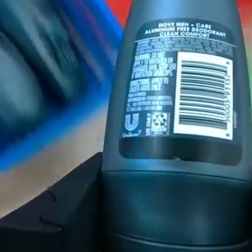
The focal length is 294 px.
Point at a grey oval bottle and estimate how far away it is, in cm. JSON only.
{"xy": [181, 85], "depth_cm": 8.0}
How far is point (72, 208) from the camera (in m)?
0.07
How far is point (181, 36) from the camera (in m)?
0.08
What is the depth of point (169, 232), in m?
0.07
